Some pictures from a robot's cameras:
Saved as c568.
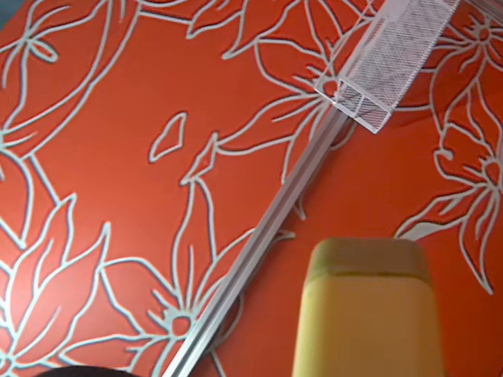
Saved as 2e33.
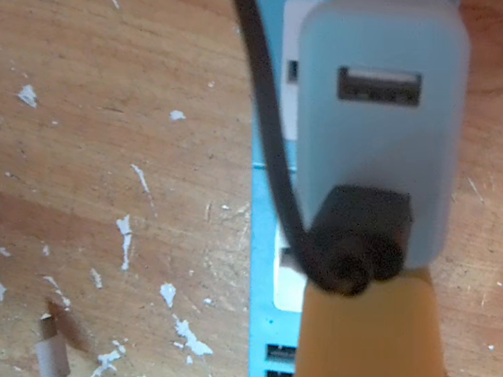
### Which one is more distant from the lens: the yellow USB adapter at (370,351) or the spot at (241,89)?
the spot at (241,89)

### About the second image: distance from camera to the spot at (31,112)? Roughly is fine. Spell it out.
eighteen centimetres

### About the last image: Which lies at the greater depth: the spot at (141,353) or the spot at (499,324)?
the spot at (141,353)

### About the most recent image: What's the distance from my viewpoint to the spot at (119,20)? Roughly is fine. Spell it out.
sixteen centimetres

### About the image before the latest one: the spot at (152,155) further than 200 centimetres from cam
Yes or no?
no

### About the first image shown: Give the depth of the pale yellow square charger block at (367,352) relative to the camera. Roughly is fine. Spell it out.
eight centimetres

